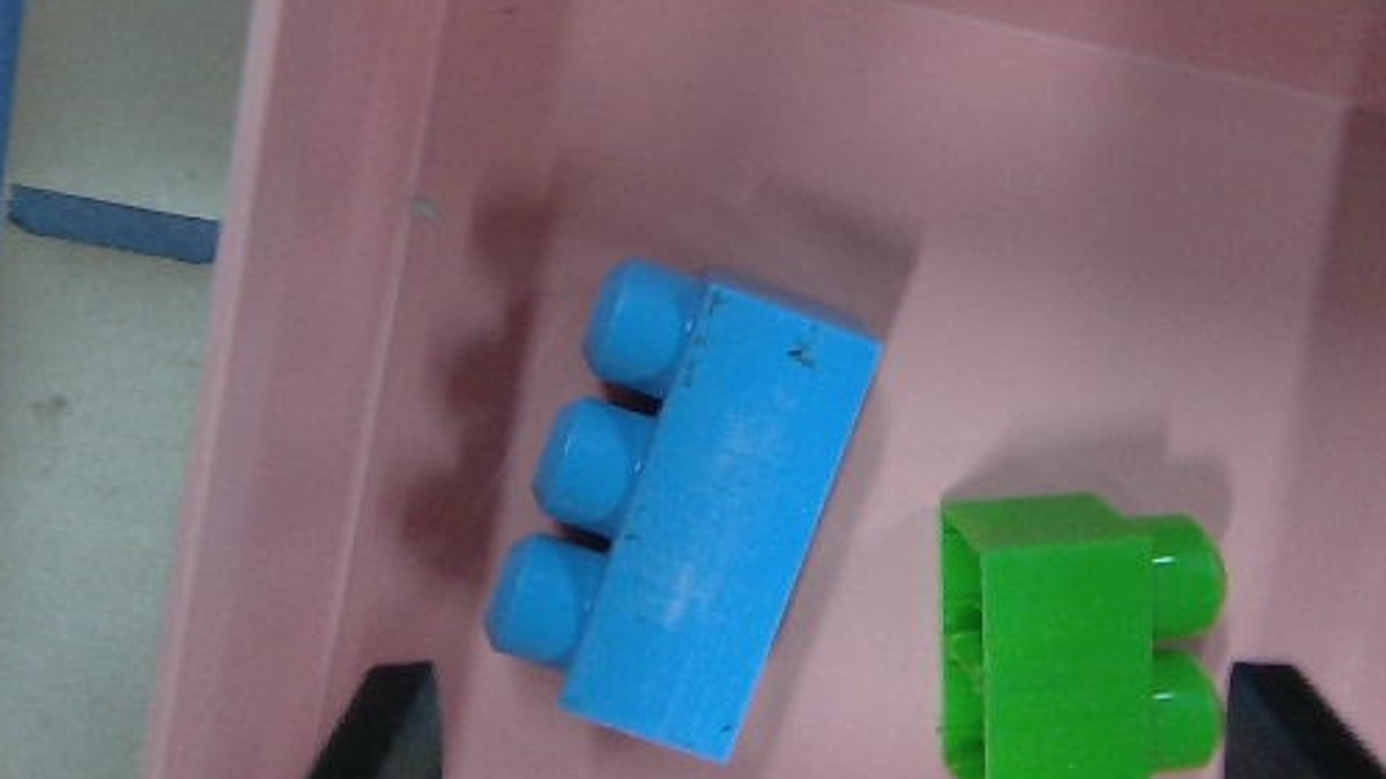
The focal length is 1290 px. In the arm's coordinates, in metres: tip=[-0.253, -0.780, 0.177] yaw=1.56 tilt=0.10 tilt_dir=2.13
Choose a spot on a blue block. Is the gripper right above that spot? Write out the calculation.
Blue block: pixel (699, 496)
Where the gripper would land: (758, 453)
Error right in the picture ≈ -0.013 m
Error up in the picture ≈ -0.009 m
Picture right, in the arm's axes = (cos(yaw), sin(yaw)) = (cos(1.56), sin(1.56)) = (0.011, 1.000)
Picture up, in the arm's axes = (-sin(yaw), cos(yaw)) = (-1.000, 0.011)
Move = error right × picture right + error up × picture up = -0.013 × (0.011, 1.000) + (-0.009) × (-1.000, 0.011) = (0.009, -0.013) m
Goal = tip + move = (-0.253, -0.780) + (0.009, -0.013) = (-0.244, -0.793) m
Distance to move = √(0.009² + (-0.013)²) = 0.016 m
Lined up (within 0.02 m)? 0.016 < 0.02, so yes
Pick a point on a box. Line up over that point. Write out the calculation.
Box: pixel (1220, 218)
Where the gripper would land: (758, 453)
Error right in the picture ≈ 0.120 m
Error up in the picture ≈ 0.045 m
Picture right, in the arm's axes = (cos(yaw), sin(yaw)) = (cos(1.56), sin(1.56)) = (0.011, 1.000)
Picture up, in the arm's axes = (-sin(yaw), cos(yaw)) = (-1.000, 0.011)
Move = error right × picture right + error up × picture up = 0.120 × (0.011, 1.000) + 0.045 × (-1.000, 0.011) = (-0.044, 0.120) m
Goal = tip + move = (-0.253, -0.780) + (-0.044, 0.120) = (-0.297, -0.660) m
Distance to move = √((-0.044)² + 0.120²) = 0.128 m
Lined up to begin with (within 0.02 m)? 0.128 ≥ 0.02, so no
